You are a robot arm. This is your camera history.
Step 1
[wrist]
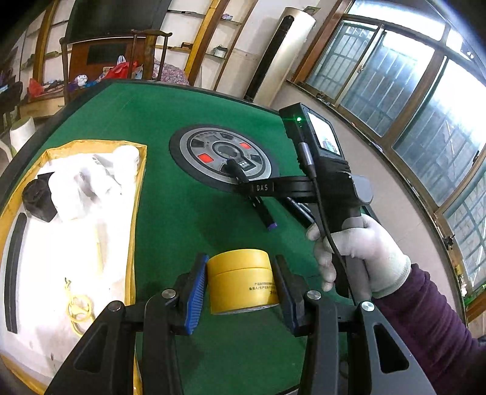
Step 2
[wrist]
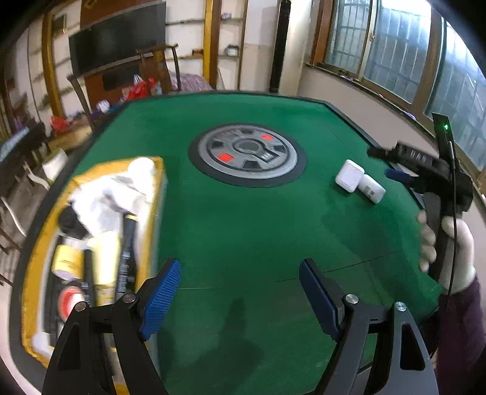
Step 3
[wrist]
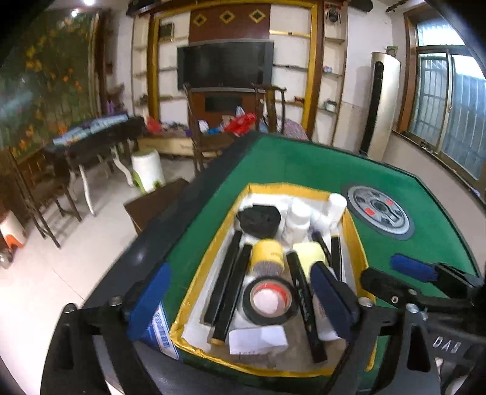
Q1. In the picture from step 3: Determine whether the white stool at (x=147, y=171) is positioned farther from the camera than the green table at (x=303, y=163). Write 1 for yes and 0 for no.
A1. 1

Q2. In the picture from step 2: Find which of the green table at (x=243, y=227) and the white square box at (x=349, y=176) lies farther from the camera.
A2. The white square box is the farther one.

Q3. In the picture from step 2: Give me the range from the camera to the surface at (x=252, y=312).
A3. The depth is 6.7 in.

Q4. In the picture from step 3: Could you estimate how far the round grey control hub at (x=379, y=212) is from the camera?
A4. It's roughly 14.2 in from the lens.

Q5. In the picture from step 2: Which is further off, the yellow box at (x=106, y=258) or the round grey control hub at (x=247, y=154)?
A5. The round grey control hub, I'd say.

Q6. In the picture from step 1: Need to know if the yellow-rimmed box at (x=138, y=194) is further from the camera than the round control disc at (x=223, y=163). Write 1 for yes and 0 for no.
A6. 0

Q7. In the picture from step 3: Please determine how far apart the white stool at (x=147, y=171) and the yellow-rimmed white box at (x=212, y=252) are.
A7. 66.1 in

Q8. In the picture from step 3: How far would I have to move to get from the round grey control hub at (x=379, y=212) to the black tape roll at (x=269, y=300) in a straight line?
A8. Just about 14.1 in.

